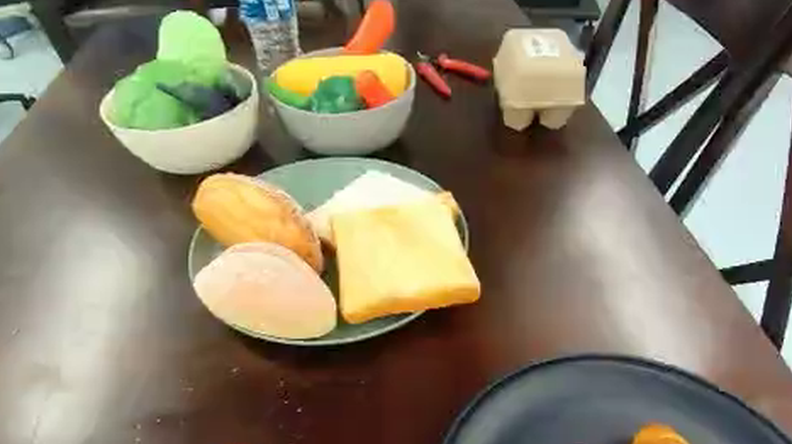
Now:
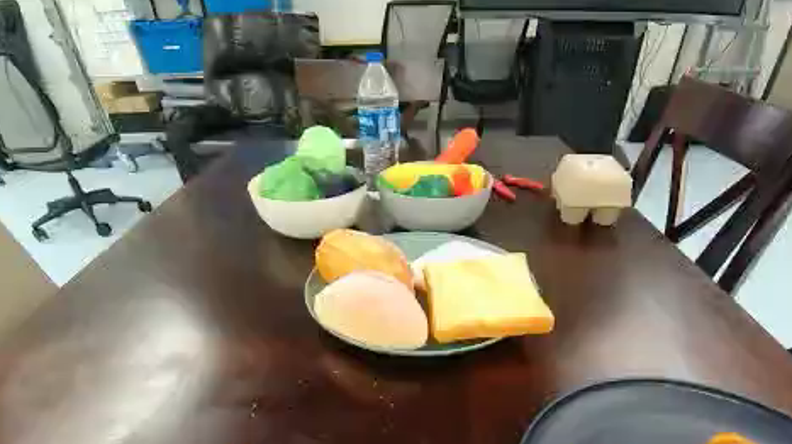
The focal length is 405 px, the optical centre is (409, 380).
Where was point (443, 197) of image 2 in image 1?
[350, 111]
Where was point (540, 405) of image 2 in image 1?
[467, 394]
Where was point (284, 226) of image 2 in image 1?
[159, 159]
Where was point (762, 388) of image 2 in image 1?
[703, 355]
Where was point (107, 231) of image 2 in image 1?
out of view
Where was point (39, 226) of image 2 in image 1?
out of view
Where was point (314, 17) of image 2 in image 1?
out of view
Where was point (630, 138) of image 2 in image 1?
out of view
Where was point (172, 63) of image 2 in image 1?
out of view
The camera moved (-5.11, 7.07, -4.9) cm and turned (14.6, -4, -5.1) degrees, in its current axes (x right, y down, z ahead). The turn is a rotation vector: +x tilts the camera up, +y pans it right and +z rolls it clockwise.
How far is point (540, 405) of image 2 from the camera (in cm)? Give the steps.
Match in image 1: (467, 394)
Lens distortion: small
With the camera's turn undone = (467, 394) rotated by (-14.6, 4, 5.1) degrees = (493, 508)
Parallax in y = 508 - 405 = 103 px
Pixels from centre = 508 - 380 = 128 px
Depth = (focal length * move down - pixels from centre * move ahead) / parallax = (405 * 7.07 - 128 * (-4.9)) / 103 = (2863.35 - (-627.2)) / 103 = 3490.55 / 103 = 33.9 cm
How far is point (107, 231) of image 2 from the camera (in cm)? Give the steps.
Match in image 1: out of view, so can't triangulate
Estimated depth ~ 239.2 cm
